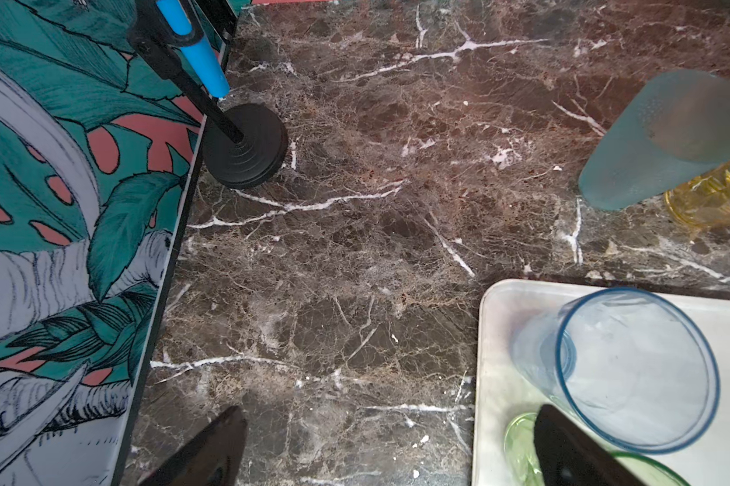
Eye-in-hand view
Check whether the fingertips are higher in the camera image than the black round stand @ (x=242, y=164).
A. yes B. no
B
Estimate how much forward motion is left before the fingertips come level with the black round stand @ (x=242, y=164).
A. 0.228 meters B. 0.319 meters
B
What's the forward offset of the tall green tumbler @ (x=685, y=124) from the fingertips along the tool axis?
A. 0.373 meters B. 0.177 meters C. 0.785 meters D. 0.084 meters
B
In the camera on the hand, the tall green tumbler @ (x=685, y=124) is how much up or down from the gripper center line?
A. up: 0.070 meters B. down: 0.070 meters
A
